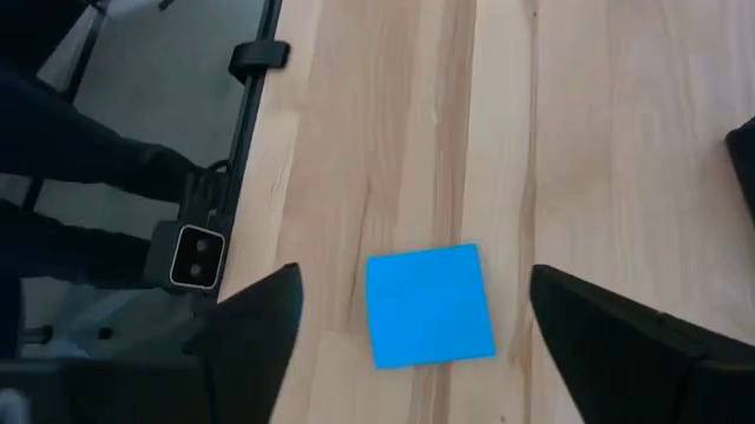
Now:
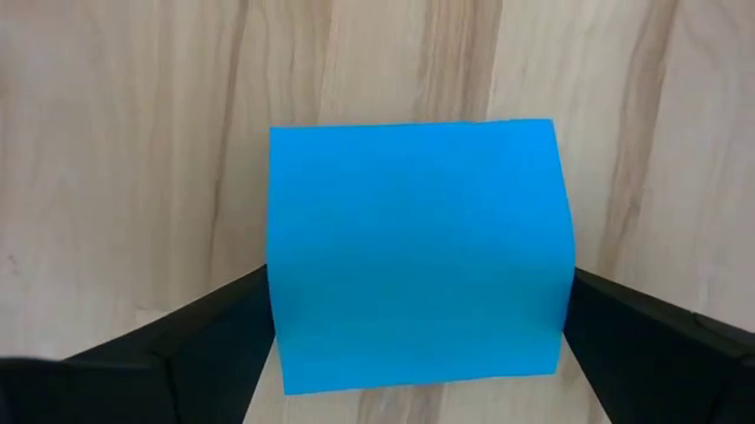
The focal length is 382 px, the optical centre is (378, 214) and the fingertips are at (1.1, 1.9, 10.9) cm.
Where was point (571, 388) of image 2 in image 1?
[513, 367]
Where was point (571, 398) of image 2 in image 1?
[513, 372]
